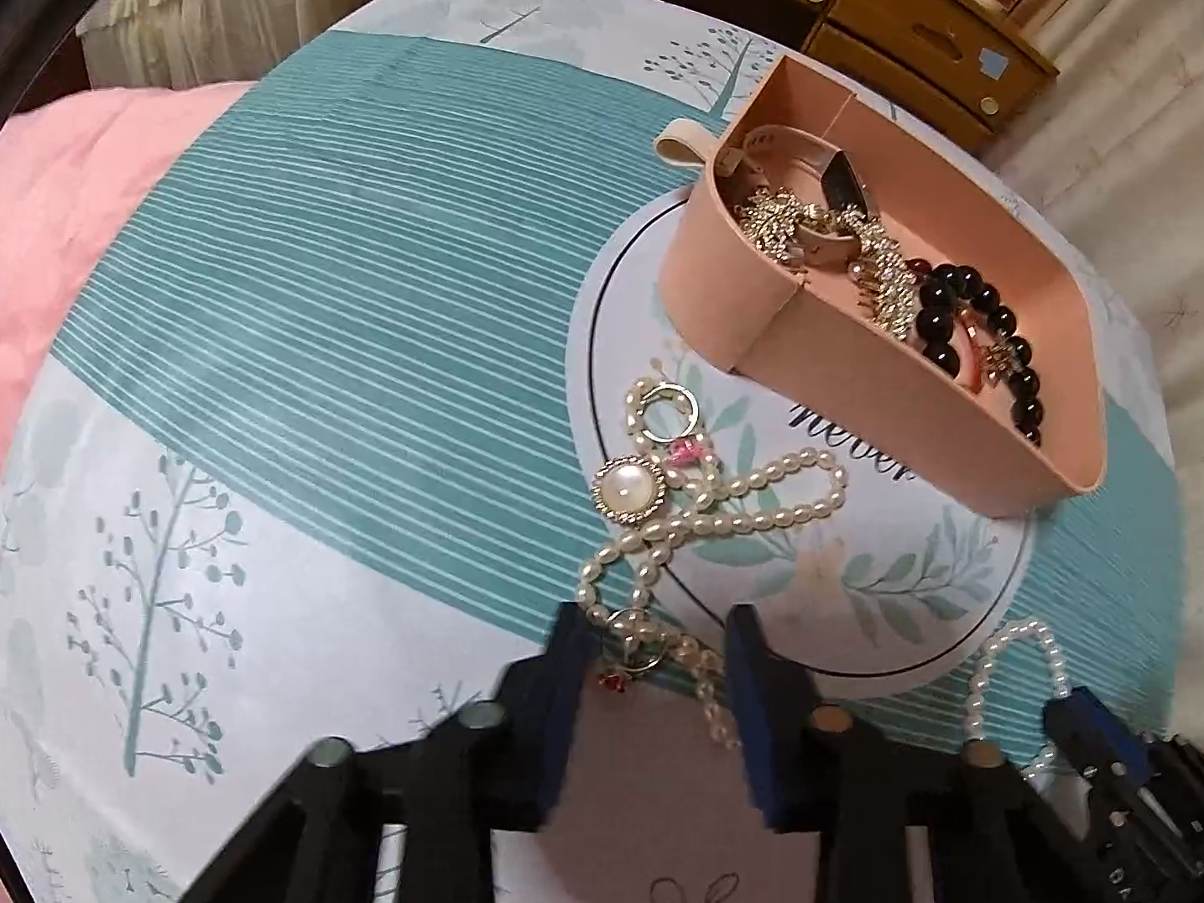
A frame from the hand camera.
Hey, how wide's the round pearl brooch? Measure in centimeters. Best guess: 2.1 centimetres.
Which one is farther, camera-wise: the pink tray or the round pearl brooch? Looks like the pink tray.
